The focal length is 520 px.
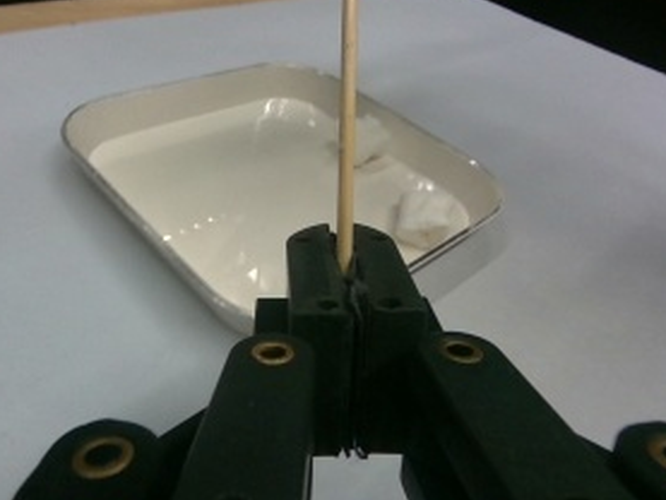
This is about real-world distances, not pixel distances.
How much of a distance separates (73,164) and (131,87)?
7.8 centimetres

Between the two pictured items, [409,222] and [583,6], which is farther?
[583,6]

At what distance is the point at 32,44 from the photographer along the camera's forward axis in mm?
292

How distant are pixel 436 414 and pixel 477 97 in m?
0.323

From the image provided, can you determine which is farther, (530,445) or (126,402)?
(126,402)

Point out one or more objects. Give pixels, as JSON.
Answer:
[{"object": "upright wooden skewer", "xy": [347, 97]}]

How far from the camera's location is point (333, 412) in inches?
3.08

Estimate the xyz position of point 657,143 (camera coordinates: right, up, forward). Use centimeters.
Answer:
(20.9, 6.9, 35.6)

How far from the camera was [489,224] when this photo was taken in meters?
0.248

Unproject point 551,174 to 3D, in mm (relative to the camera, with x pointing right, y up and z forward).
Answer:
(119, 41, 297)

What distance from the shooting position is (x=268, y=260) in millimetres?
198

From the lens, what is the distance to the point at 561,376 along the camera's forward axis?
189mm

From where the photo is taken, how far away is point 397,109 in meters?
0.318

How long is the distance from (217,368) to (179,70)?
0.685ft

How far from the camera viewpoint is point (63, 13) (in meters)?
0.375

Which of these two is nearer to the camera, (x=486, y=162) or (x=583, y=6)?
(x=486, y=162)

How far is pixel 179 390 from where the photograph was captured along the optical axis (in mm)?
151

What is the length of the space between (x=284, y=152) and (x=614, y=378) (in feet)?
0.547
